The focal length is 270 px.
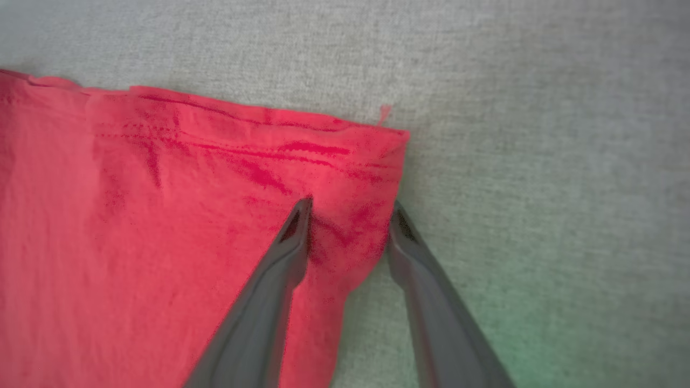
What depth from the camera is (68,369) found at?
5.53 inches

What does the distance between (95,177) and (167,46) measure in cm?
7.5

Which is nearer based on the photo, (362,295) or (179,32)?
(362,295)

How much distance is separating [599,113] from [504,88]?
0.093ft

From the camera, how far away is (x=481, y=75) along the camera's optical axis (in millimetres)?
85

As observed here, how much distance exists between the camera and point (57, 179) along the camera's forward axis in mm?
138

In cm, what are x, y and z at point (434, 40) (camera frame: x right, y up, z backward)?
(3.1, 5.2, -9.0)

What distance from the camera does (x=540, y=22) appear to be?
0.080 meters

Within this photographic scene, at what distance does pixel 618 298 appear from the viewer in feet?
0.243

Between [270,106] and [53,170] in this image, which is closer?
[270,106]

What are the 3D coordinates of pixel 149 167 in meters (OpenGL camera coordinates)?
(-0.090, 0.010, -0.119)

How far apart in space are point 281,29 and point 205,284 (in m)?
0.112

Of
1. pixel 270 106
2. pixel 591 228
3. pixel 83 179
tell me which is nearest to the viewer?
pixel 591 228

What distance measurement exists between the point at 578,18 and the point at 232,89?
127 millimetres

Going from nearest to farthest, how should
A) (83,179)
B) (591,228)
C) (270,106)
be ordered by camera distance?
(591,228), (270,106), (83,179)

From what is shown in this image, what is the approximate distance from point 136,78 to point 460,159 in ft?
0.512

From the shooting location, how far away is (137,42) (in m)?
0.129

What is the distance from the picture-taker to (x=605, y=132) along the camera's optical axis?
7.5 cm

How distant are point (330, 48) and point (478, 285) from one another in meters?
0.101

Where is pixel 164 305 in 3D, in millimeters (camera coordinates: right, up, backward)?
(-83, -53, -119)

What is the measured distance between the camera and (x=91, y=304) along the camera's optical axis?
0.131m

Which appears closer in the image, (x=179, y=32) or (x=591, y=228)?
(x=591, y=228)

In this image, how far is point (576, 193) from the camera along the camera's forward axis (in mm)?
78
